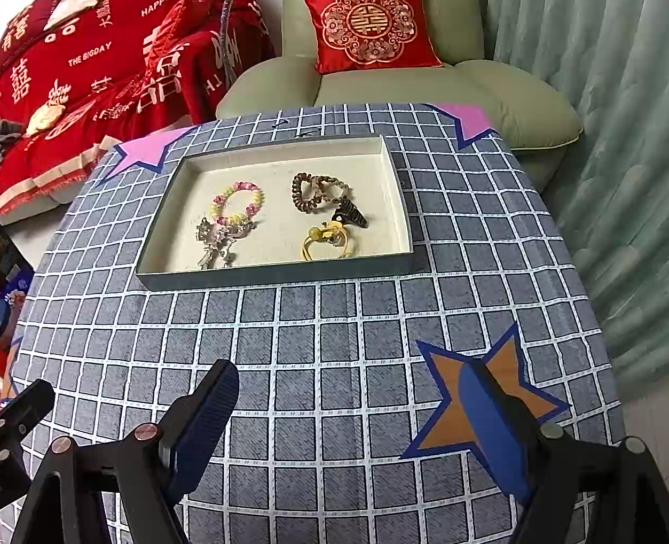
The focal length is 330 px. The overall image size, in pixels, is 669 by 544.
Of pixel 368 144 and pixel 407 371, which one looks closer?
pixel 407 371

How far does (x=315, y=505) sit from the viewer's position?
206mm

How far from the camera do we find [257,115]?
535mm

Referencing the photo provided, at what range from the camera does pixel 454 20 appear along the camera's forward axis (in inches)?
34.23

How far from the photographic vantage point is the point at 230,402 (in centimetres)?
10.5

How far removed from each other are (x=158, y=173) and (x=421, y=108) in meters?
0.457

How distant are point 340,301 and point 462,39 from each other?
3.807 ft

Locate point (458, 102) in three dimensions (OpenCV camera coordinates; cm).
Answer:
(31.0, -43.3, 71.4)

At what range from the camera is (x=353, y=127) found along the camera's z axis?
0.482m

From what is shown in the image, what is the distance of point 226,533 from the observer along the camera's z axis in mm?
192

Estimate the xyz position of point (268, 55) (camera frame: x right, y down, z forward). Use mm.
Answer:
(-323, -1026, 1293)

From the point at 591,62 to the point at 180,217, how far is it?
3.425 ft

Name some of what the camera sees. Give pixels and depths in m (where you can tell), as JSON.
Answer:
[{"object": "pink-and-yellow bead bracelet", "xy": [238, 201]}, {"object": "shallow cream-lined tray", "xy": [270, 276], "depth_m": 0.312}, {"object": "yellow hair tie", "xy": [326, 238]}, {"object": "orange star", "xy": [449, 418], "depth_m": 0.239}]

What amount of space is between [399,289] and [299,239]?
0.119m

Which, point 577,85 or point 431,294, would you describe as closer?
point 431,294

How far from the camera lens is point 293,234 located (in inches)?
14.00

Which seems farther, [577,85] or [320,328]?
[577,85]

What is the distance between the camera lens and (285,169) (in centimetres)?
42.6
